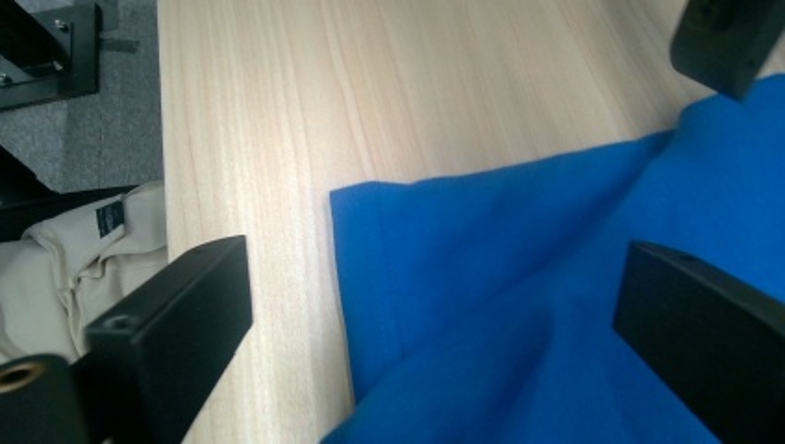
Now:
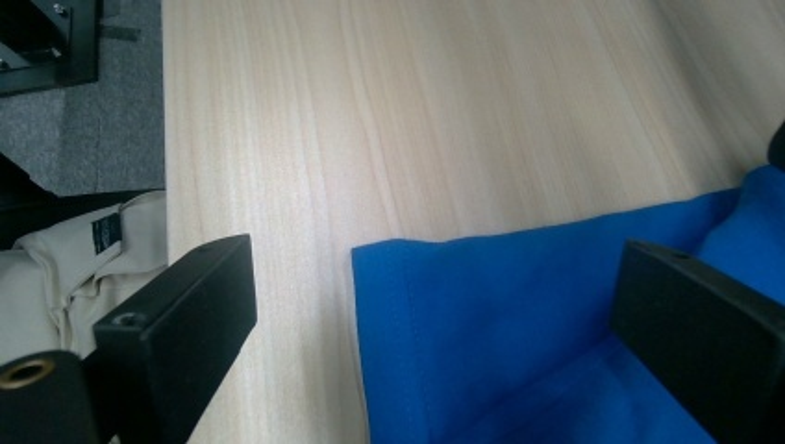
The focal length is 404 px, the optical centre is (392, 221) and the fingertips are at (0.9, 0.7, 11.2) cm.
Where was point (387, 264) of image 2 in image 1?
[362, 203]
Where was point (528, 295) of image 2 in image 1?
[490, 225]
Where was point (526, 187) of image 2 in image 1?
[488, 135]
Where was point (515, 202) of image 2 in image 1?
[478, 147]
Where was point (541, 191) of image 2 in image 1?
[501, 137]
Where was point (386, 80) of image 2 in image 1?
[360, 48]
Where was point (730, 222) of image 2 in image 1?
[665, 151]
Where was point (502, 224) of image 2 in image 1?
[466, 166]
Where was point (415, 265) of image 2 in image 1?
[388, 203]
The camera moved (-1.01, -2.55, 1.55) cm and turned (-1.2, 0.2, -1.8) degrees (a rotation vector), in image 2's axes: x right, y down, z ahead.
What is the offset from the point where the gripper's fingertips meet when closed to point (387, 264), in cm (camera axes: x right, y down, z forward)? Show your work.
Match in image 1: (362, 203)
Lens distortion: small
Without the rotation = (362, 203) rotated by (1.2, -0.2, 1.8) degrees = (361, 194)
Disparity in y = 194 - 264 = -70 px
Pixels from centre = 194 - 221 = -27 px
Depth = (focal length * move down - pixels from centre * move ahead) / disparity = (404 * (-2.55) - (-27) * 1.55) / (-70) = (-1030.2 - (-41.85)) / (-70) = -988.35 / (-70) = 14.1 cm
Right of the camera = (x - centre x) * depth / focal length = (387 - 392) * 14.1 / 404 = -0.2 cm
Down from the camera = (y - centre y) * depth / focal length = (264 - 221) * 14.1 / 404 = 1.5 cm
Offset = (right, down, depth) - fingertips = (-0.2, 1.5, 14.1) - (0.9, 0.7, 11.2) = (-1.1, 0.8, 2.9) cm
Would the fingertips close on that exact spot? no
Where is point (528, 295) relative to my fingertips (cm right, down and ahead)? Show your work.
Match in image 1: (490, 225)
Lens distortion: small
Without the rotation = (490, 225) rotated by (1.2, -0.2, 1.8) degrees = (488, 220)
Disparity in y = 220 - 295 = -75 px
Pixels from centre = 220 - 221 = -1 px
Depth = (focal length * move down - pixels from centre * move ahead) / disparity = (404 * (-2.55) - (-1) * 1.55) / (-75) = (-1030.2 - (-1.55)) / (-75) = -1028.65 / (-75) = 13.7 cm
Right of the camera = (x - centre x) * depth / focal length = (528 - 392) * 13.7 / 404 = 4.6 cm
Down from the camera = (y - centre y) * depth / focal length = (295 - 221) * 13.7 / 404 = 2.5 cm
Offset = (right, down, depth) - fingertips = (4.6, 2.5, 13.7) - (0.9, 0.7, 11.2) = (3.7, 1.8, 2.5) cm
Would the fingertips close on that exact spot? no
